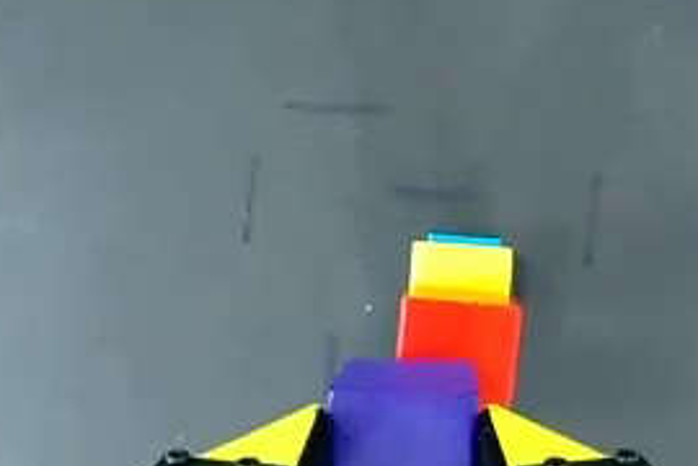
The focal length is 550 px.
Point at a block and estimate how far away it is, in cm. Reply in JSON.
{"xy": [476, 335], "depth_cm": 13.0}
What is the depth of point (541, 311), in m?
0.246
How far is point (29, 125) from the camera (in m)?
0.268
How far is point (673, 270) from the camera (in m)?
0.243
